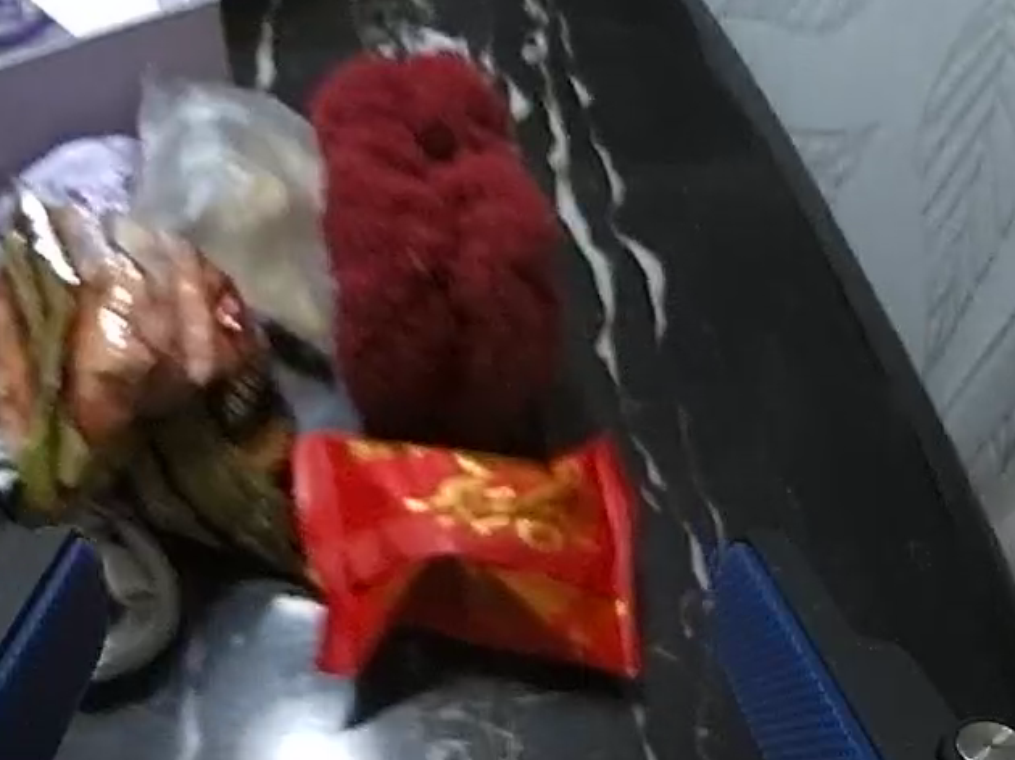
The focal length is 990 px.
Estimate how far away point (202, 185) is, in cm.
23.9
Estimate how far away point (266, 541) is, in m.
0.205
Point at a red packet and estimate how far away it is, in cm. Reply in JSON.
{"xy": [516, 556], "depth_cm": 17.9}
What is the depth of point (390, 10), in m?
0.398
